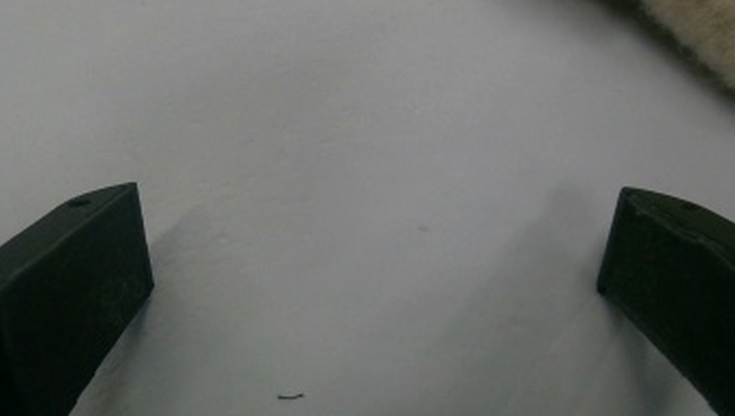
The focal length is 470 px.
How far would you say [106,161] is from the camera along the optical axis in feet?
0.341

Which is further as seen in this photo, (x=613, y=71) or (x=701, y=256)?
(x=613, y=71)

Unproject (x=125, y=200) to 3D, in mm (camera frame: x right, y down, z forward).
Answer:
(-41, -1, 76)

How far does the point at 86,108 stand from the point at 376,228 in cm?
7.6

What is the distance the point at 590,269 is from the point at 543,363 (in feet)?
0.078

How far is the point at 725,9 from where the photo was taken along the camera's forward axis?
0.382 feet

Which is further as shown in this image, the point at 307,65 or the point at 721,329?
the point at 307,65

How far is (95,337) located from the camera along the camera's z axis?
2.69 inches

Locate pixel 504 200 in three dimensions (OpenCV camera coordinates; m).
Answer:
(0.031, -0.002, 0.107)

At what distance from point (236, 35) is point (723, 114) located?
0.415 feet

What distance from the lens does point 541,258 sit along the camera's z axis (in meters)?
0.102

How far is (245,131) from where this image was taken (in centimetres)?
11.0

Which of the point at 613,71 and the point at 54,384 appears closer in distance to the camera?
the point at 54,384

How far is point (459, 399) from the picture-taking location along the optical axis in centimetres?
8.8

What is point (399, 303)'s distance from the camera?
0.313 ft

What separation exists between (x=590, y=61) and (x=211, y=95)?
0.099 metres

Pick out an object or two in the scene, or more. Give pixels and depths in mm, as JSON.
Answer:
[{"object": "glove", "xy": [727, 22], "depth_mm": 117}]

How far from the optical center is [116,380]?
0.276ft
